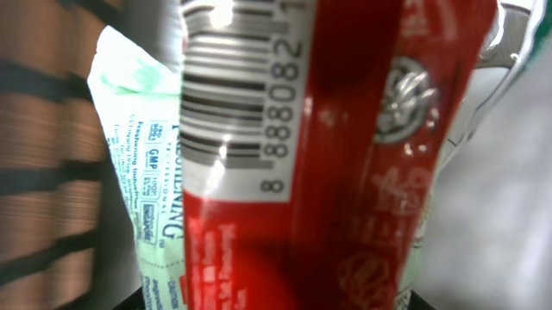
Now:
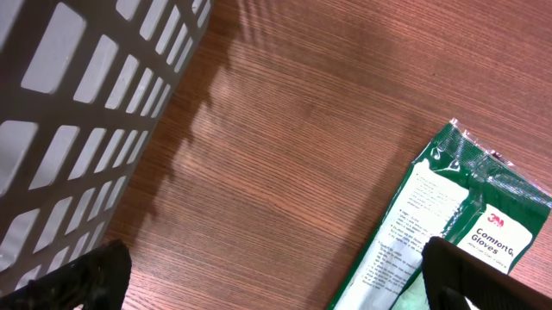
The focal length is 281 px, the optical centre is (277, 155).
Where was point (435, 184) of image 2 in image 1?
out of view
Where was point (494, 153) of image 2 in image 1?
out of view
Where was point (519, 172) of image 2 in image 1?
out of view
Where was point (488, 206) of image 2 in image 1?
out of view
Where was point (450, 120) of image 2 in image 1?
out of view
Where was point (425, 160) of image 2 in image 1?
out of view
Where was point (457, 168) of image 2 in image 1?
out of view
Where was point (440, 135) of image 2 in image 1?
out of view
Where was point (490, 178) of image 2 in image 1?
out of view
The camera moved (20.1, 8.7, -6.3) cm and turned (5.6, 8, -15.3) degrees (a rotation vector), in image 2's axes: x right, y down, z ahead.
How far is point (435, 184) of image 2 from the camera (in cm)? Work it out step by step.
In image 1: out of view, so can't triangulate
Estimated depth ≈ 24.4 cm
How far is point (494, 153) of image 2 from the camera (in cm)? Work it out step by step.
In image 1: out of view, so can't triangulate
Estimated depth ≈ 25.9 cm
